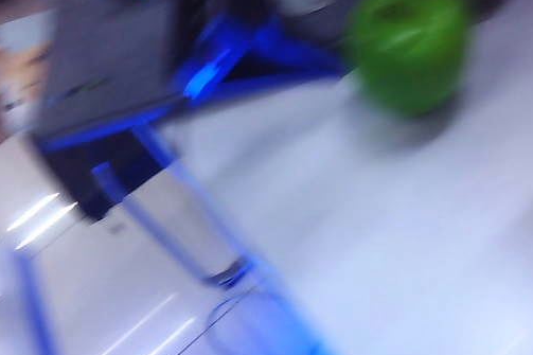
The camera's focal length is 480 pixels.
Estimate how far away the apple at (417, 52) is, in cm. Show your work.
Actual size: about 7.4 cm
Opposite edges: (347, 52), (464, 52)
Apparent size = 464 - 347 = 117 px
Depth = focal length * actual size / apparent size = 480 * 7.4 / 117 = 30.4 cm
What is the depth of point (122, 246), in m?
1.36
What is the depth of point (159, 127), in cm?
40.9
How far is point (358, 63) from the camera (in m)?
0.31
